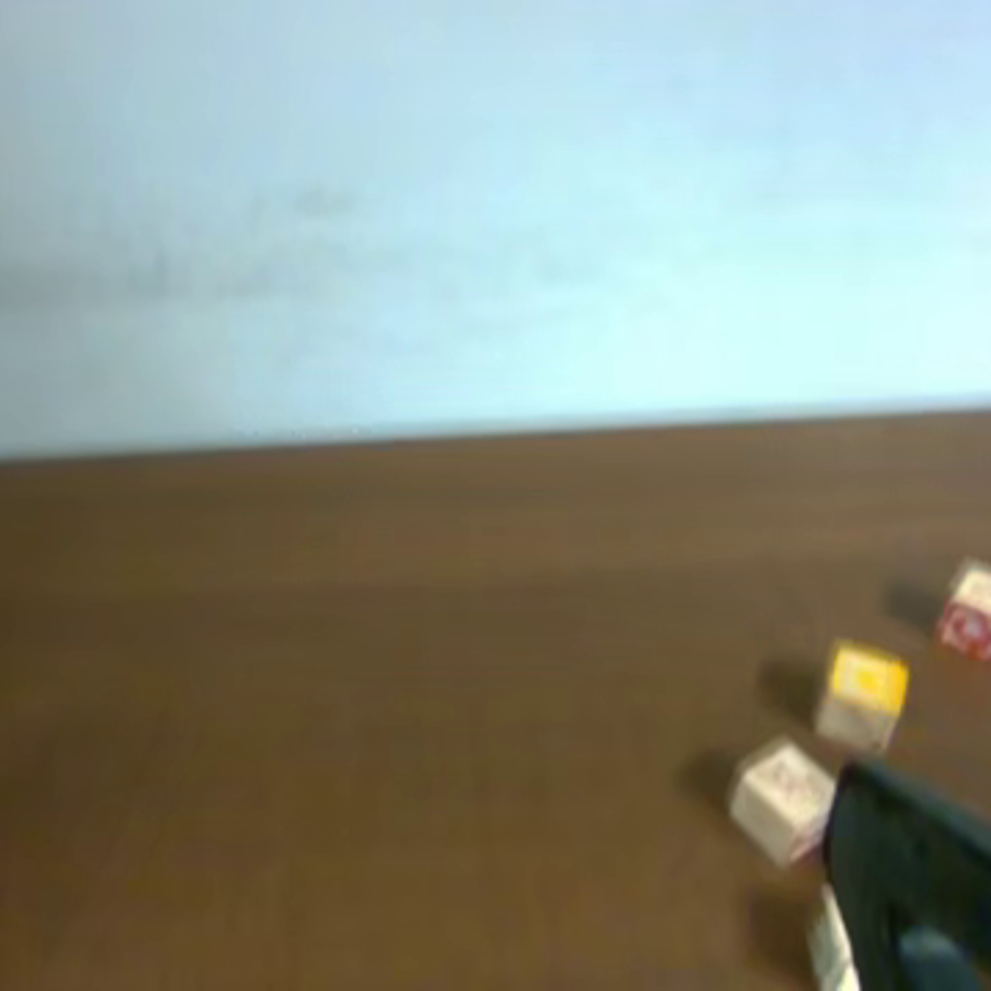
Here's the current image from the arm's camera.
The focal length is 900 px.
Input: How much do the fingers need to go left or right to get in line with the yellow block at (868, 673)?
Output: 22.2 cm right
Input: How far should I advance the hand so its fingertips are level with the yellow block at (868, 673)?
Output: 26.8 cm
